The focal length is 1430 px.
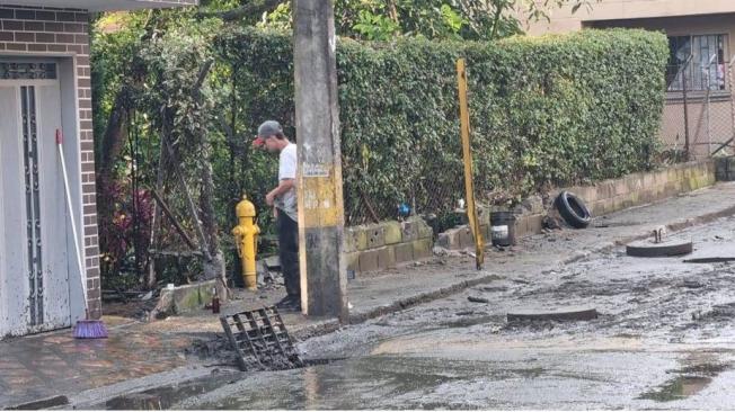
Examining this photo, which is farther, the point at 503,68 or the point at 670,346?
the point at 503,68

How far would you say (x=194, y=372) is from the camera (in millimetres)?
10531

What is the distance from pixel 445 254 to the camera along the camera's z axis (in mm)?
17453

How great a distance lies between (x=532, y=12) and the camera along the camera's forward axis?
23922mm

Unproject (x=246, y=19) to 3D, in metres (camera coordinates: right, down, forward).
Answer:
(-1.63, -2.52, 19.25)

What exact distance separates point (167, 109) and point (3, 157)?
2.39 m

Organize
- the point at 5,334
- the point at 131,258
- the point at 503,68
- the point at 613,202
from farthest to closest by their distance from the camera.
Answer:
1. the point at 613,202
2. the point at 503,68
3. the point at 131,258
4. the point at 5,334

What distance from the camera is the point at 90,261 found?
1232 centimetres

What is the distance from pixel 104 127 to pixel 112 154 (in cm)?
28

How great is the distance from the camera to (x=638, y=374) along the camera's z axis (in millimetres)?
9164

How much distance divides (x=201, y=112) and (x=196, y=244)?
131cm

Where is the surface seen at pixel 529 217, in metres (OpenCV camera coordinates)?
(2.21, 0.16, 19.52)

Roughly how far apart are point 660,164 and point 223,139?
1240cm

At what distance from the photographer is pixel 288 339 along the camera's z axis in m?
11.2

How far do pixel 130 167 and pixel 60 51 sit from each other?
2.52 m

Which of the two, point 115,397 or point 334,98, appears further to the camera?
point 334,98

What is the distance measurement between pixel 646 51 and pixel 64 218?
1420 centimetres

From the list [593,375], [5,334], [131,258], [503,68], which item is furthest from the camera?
[503,68]

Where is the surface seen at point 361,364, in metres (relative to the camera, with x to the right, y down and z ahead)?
(-0.05, 1.16, 10.45)

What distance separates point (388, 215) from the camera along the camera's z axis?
674 inches

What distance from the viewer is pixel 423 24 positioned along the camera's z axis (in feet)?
64.5

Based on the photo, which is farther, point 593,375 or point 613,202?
point 613,202

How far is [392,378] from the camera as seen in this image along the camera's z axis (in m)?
9.57
